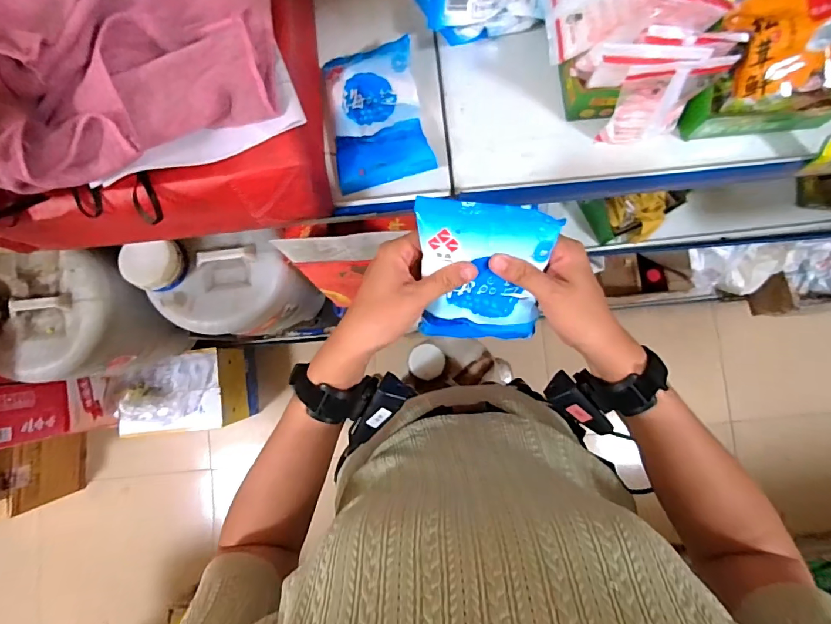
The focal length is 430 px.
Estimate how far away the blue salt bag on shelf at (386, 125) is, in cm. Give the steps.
Opposite edges: (361, 51), (390, 182)
Actual size ~ 16.4 cm
Apparent size = sqrt((390 - 361)**2 + (182 - 51)**2) = 134 px
Distance = focal length * actual size / apparent size = 430 * 16.4 / 134 = 52.6 cm
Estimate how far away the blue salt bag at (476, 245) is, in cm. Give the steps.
Opposite edges: (416, 223), (564, 223)
Actual size ~ 13.0 cm
Apparent size = 564 - 416 = 148 px
Distance = focal length * actual size / apparent size = 430 * 13.0 / 148 = 37.8 cm
